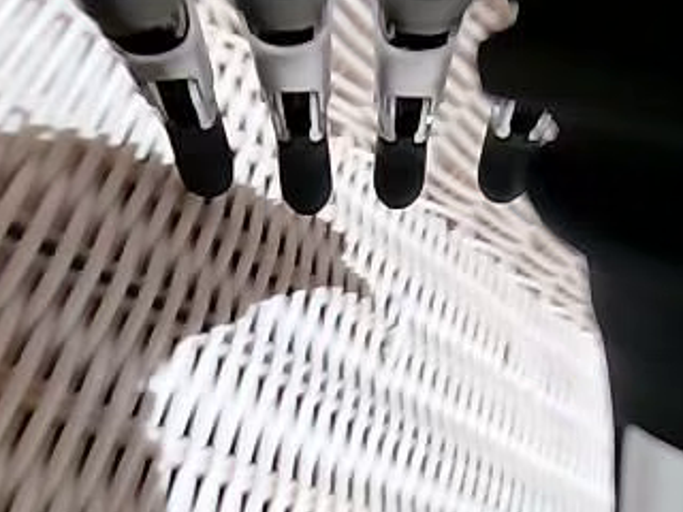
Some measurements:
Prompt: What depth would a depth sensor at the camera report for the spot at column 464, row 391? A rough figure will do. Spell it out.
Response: nineteen centimetres

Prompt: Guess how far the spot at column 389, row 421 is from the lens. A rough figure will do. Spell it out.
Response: sixteen centimetres

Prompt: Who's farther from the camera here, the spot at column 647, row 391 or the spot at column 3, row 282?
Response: the spot at column 3, row 282

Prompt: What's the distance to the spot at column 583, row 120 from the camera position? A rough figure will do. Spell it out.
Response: six centimetres

